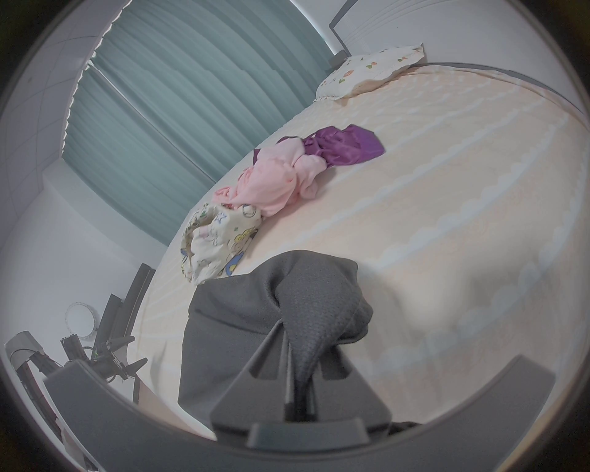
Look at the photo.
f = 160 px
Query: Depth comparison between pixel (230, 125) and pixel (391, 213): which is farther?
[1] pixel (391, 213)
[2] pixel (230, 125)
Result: [2] pixel (230, 125)
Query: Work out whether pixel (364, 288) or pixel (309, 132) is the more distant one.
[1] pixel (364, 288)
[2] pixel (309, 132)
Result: [2] pixel (309, 132)
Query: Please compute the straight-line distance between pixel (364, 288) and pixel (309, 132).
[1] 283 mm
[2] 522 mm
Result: [2] 522 mm
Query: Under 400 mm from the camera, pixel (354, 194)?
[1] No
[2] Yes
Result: [2] Yes
